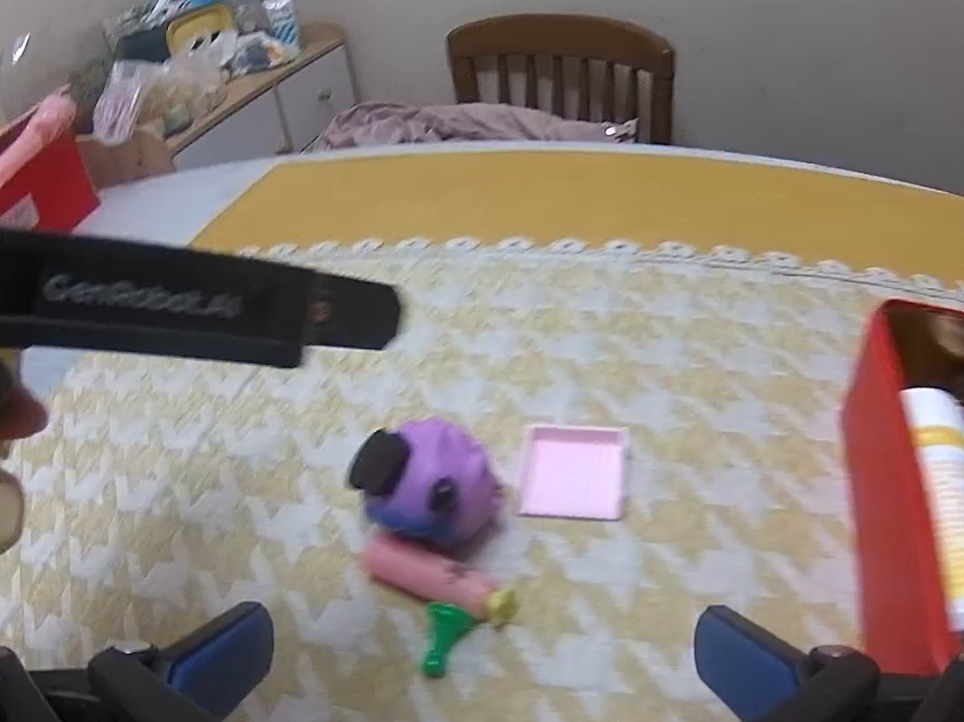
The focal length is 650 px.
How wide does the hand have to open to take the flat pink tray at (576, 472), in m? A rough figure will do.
Close to 0.04 m.
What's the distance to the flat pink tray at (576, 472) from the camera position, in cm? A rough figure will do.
27 cm from the camera.
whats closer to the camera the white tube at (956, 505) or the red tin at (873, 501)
The nearer one is the white tube.
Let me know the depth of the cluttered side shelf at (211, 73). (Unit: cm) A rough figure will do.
Its depth is about 78 cm.
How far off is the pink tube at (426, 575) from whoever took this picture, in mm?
It's 235 mm away.
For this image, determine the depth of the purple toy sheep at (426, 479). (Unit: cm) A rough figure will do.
The depth is 23 cm.
